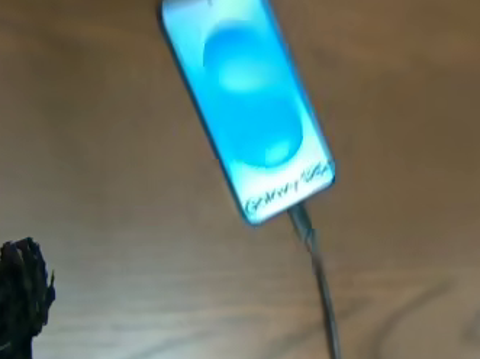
Do you know how far the fingertips are from the phone near column 228, row 45? Roughly is fine. Answer: 24 cm.
